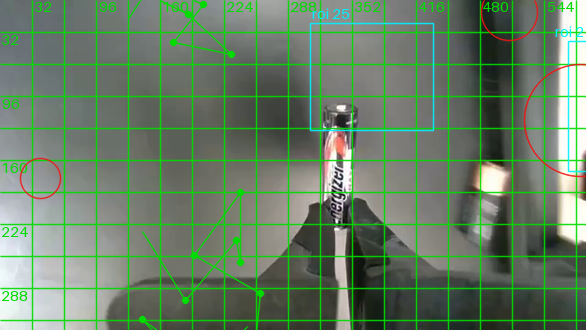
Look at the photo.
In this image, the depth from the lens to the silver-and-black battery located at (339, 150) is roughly 9.2 cm.
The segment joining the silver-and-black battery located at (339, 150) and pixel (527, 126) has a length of 9.8 cm.
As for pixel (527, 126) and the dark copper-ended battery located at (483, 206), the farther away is the dark copper-ended battery located at (483, 206).
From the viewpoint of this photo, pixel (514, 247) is 15.1 cm away.
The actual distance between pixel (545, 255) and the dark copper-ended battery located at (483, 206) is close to 4.0 cm.
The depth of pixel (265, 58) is 11.3 cm.
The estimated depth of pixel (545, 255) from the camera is 15.0 cm.
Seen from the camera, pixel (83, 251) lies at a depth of 13.2 cm.
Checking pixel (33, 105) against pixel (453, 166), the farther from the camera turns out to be pixel (453, 166).
